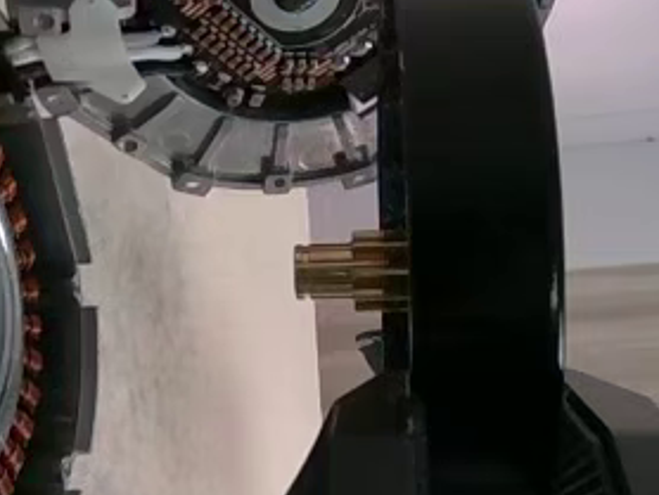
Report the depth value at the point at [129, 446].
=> 0.298 m
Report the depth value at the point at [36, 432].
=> 0.158 m
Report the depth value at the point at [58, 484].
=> 0.155 m
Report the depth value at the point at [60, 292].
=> 0.162 m
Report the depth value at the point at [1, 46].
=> 0.142 m
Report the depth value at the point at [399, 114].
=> 0.093 m
